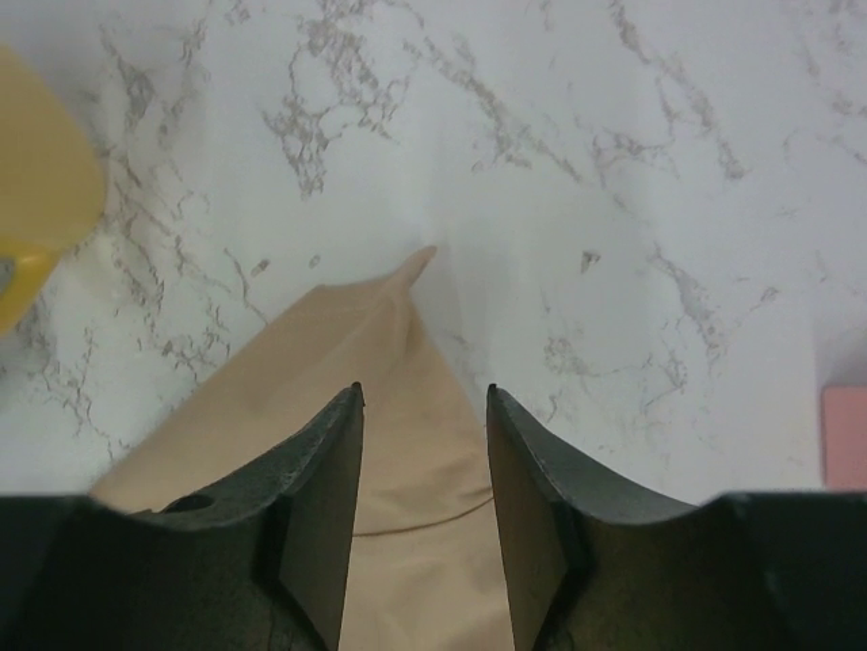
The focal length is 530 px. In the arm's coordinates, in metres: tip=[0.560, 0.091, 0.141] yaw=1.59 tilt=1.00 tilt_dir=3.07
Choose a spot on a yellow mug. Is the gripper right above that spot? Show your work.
Yellow mug: at (52, 189)
Spot straight below the gripper: (392, 398)
Offset right in the picture ~ -0.133 m
Offset up in the picture ~ 0.079 m
Picture right, in the arm's axes = (cos(yaw), sin(yaw)) = (cos(1.59), sin(1.59)) = (-0.019, 1.000)
Picture up, in the arm's axes = (-sin(yaw), cos(yaw)) = (-1.000, -0.019)
Move = offset right * picture right + offset up * picture up = -0.133 * (-0.019, 1.000) + 0.079 * (-1.000, -0.019) = (-0.076, -0.135) m
Goal = tip + move = (0.560, 0.091) + (-0.076, -0.135) = (0.484, -0.044) m
Length of the move = sqrt((-0.076)**2 + (-0.135)**2) = 0.155 m
Lined up (within 0.02 m)? 0.155 >= 0.02, so no
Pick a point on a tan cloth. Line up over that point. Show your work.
Tan cloth: at (426, 589)
Spot straight below the gripper: (392, 398)
Offset right in the picture ~ 0.016 m
Offset up in the picture ~ -0.090 m
Picture right, in the arm's axes = (cos(yaw), sin(yaw)) = (cos(1.59), sin(1.59)) = (-0.019, 1.000)
Picture up, in the arm's axes = (-sin(yaw), cos(yaw)) = (-1.000, -0.019)
Move = offset right * picture right + offset up * picture up = 0.016 * (-0.019, 1.000) + (-0.090) * (-1.000, -0.019) = (0.090, 0.018) m
Goal = tip + move = (0.560, 0.091) + (0.090, 0.018) = (0.650, 0.109) m
Length of the move = sqrt(0.090**2 + 0.018**2) = 0.092 m
Lined up before the move (within 0.02 m)? 0.092 >= 0.02, so no
